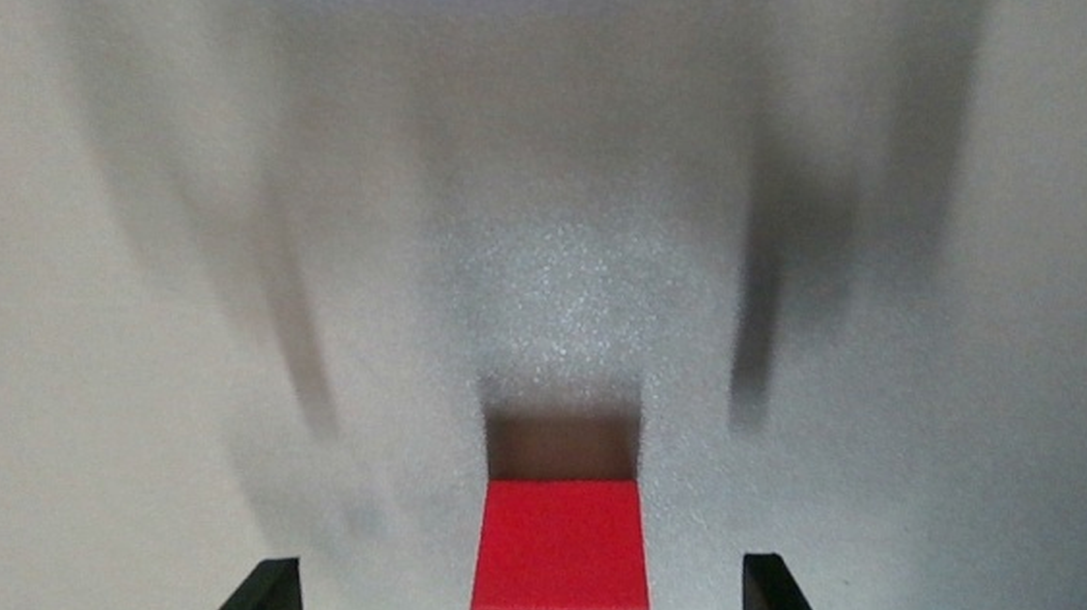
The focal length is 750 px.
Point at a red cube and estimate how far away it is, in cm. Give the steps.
Location: (560, 593)
Opposite edges: (473, 596), (647, 596)
Size in the image = 647 - 473 = 174 px
Actual size ≈ 3.5 cm
Depth = focal length × actual size / size in the image = 750 × 3.5 / 174 = 15.1 cm
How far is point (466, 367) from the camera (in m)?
0.16
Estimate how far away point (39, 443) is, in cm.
17.1
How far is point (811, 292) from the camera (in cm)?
14.9
